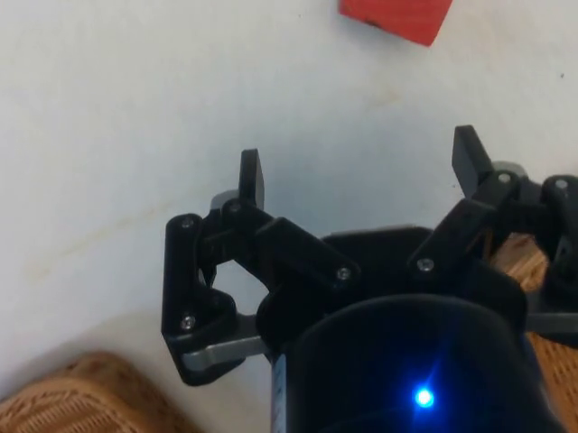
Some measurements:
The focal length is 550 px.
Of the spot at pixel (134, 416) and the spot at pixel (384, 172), the spot at pixel (384, 172) is lower.
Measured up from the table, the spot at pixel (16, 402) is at 6.0 centimeters.
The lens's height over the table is 32.5 centimeters.
